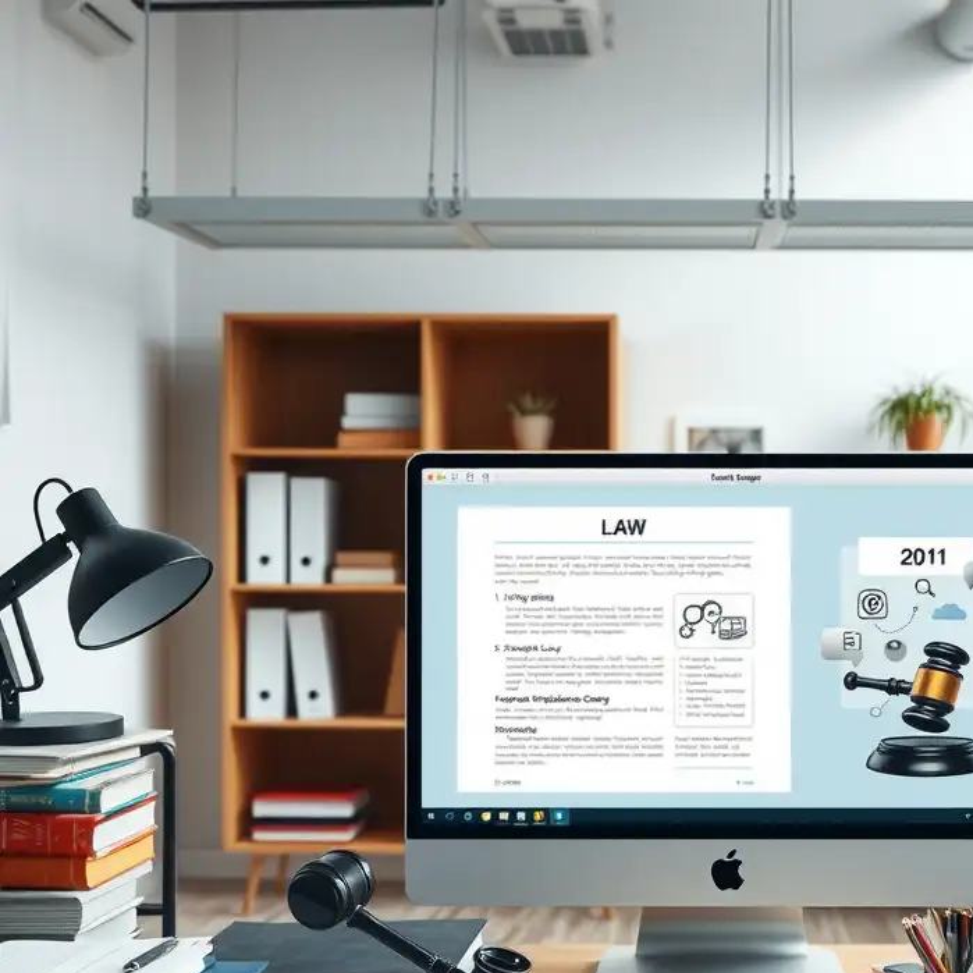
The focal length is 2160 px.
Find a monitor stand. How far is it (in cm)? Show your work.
Pixel: (721, 969)
Edge pixels: (596, 972), (841, 969)
Apparent span = sqrt((841 - 596)**2 + (972 - 969)**2) = 245 px
Physical span ~ 24.4 cm
Depth = focal length * physical span / apparent span = 2160 * 24.4 / 245 = 215.1 cm
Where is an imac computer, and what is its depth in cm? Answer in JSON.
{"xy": [725, 702], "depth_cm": 206.0}
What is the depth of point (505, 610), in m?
2.055
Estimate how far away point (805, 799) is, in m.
2.067
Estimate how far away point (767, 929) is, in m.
2.209
